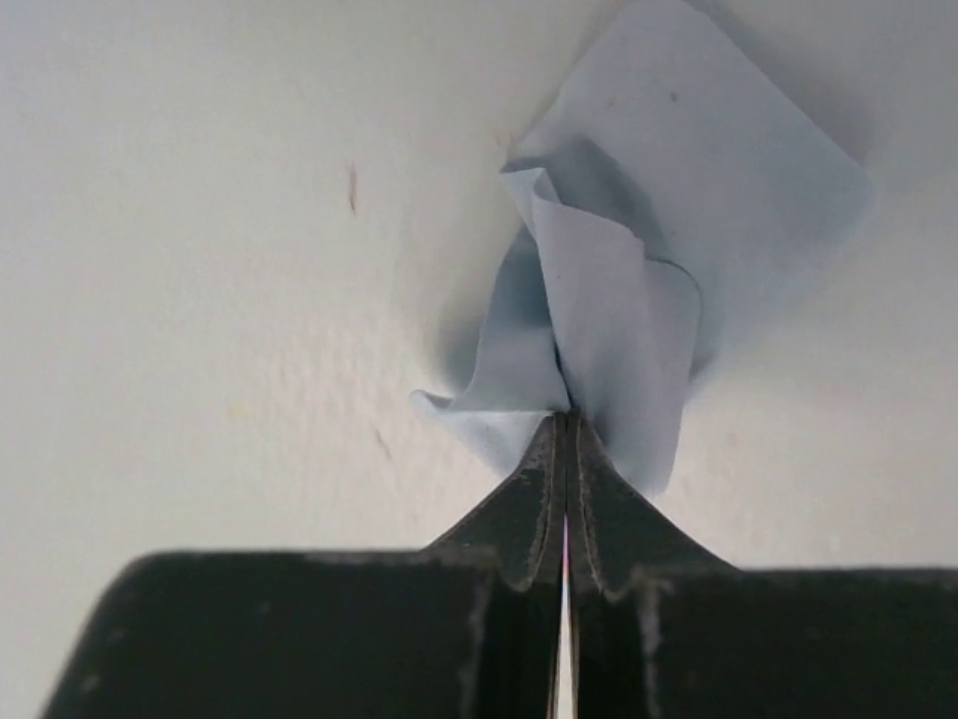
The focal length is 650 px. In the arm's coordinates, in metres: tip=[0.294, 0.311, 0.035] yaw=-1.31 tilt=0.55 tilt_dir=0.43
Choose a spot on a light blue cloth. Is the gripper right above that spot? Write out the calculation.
Light blue cloth: at (624, 300)
Where the gripper would land: (573, 400)
Offset right in the image ≈ 0.012 m
Offset up in the image ≈ 0.027 m
Image right, in the arm's axes = (cos(yaw), sin(yaw)) = (cos(-1.31), sin(-1.31)) = (0.258, -0.966)
Image up, in the arm's axes = (-sin(yaw), cos(yaw)) = (0.966, 0.258)
Move = offset right * image right + offset up * image up = 0.012 * (0.258, -0.966) + 0.027 * (0.966, 0.258) = (0.029, -0.005) m
Goal = tip + move = (0.294, 0.311) + (0.029, -0.005) = (0.323, 0.306) m
Distance to move = sqrt(0.029^2 + (-0.005)^2) = 0.029 m
Lined up (within 0.02 m)? 0.029 >= 0.02, so no
